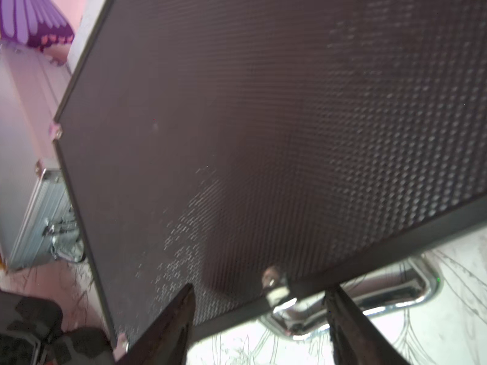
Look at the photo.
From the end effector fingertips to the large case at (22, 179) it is 11.9 inches.
